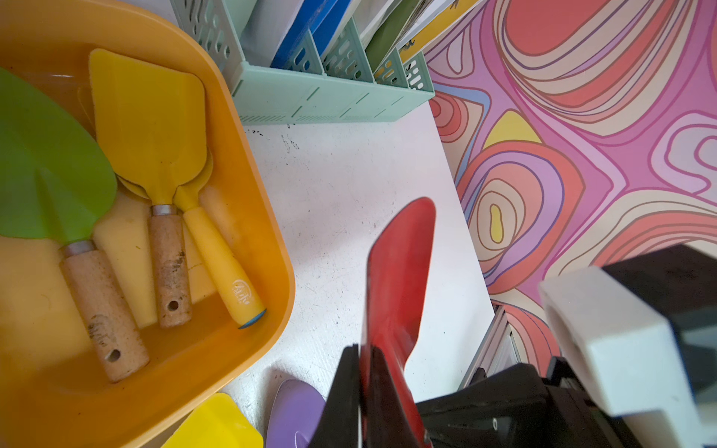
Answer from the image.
Q1. Is a rightward sweep from the image centre the one that risks meeting the shallow yellow-orange plastic storage box located at (63, 406)?
A1. no

Q2. If this photo were printed mirror-reversed across a two-page spread, which page would the shallow yellow-orange plastic storage box located at (63, 406) be on, left or right?
A2. right

Q3. If you faced the camera, which of your ears, left or right, would be nearer to the yellow handle?
A3. right

